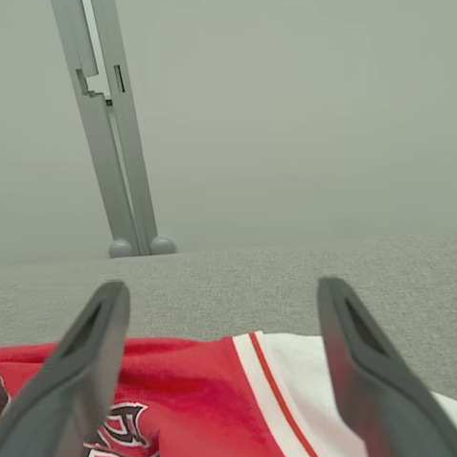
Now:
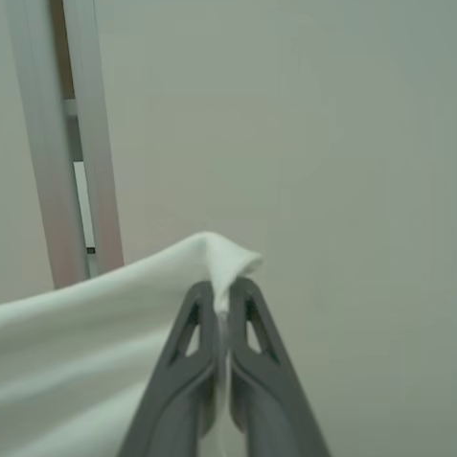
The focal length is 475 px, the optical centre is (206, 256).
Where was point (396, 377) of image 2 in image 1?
[378, 53]
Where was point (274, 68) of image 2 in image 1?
out of view
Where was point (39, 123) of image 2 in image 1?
out of view
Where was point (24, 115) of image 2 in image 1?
out of view
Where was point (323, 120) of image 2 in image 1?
out of view
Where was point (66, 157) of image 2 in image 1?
out of view
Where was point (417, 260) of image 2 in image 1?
out of view
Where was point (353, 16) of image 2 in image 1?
out of view
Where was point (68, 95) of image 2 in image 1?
out of view
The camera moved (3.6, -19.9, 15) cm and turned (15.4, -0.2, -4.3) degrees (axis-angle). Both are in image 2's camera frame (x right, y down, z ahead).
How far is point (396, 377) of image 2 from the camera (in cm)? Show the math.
Match in image 1: (378, 53)
Lens distortion: small
Corrected for the turn = (378, 53) rotated by (-15.4, 0.2, 4.3) degrees = (377, 203)
Shift in y = 203 - 377 = -174 px
Pixels from centre = 203 - 256 = -53 px
Depth = (focal length * move down - pixels from centre * move ahead) / shift = (475 * (-19.9) - (-53) * 15) / (-174) = (-9452.5 - (-795)) / (-174) = -8657.5 / (-174) = 49.8 cm
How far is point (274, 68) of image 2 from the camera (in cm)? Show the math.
Match in image 1: out of view, so can't triangulate
Depth by eye ≈ 43.6 cm
